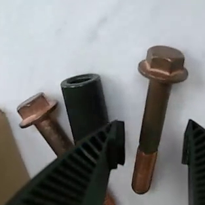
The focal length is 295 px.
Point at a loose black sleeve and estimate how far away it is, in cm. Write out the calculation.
Location: (86, 103)
Endpoints: (67, 111), (105, 101)
Apparent span = sqrt((105 - 67)**2 + (111 - 101)**2) = 39 px
Real span ~ 1.9 cm
Depth = focal length * real span / apparent span = 295 * 1.9 / 39 = 14.4 cm
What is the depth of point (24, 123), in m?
0.152
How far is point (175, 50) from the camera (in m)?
0.132
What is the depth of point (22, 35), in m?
0.157
